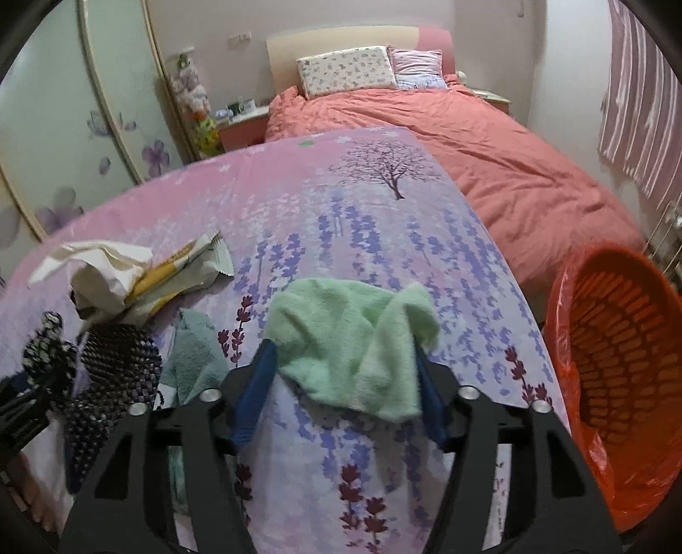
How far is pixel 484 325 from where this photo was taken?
5.12 inches

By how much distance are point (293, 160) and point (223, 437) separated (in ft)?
0.944

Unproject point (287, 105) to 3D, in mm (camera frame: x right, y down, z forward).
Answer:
(-330, -1061, 1359)

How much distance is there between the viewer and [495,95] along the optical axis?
64.63 inches

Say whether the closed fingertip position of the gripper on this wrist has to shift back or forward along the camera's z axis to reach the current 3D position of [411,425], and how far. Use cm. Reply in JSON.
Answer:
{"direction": "back", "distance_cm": 2.6}

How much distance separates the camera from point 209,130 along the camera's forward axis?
5.277ft

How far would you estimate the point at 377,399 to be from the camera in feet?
0.327

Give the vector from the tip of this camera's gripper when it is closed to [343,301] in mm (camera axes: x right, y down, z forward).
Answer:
(0, -24, 7)

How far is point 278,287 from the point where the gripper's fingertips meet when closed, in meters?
0.061

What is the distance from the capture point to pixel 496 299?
13.9cm

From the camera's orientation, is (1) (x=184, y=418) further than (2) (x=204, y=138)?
No

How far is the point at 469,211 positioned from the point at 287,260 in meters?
0.147

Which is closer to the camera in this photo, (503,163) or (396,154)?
(396,154)

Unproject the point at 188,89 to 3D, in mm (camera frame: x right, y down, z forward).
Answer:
(-1132, -1391, 1332)

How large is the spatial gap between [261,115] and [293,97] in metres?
0.258

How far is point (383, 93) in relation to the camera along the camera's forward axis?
1.417 m

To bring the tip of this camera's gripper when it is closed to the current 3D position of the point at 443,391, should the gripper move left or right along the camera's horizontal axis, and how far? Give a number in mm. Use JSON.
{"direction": "right", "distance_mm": 33}

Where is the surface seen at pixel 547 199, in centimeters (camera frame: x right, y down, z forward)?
(61.8, -23.3, 58.6)

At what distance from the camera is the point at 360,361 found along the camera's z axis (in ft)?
0.378

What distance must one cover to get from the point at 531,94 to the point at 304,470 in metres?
3.269

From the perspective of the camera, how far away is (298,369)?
12.1cm

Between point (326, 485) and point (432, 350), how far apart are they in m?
0.084

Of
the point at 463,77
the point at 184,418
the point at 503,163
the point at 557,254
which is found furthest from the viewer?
the point at 463,77

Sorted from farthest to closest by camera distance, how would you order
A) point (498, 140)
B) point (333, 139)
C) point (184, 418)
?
point (498, 140) → point (333, 139) → point (184, 418)

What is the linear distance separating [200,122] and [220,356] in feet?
7.115

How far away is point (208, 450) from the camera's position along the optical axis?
51 millimetres
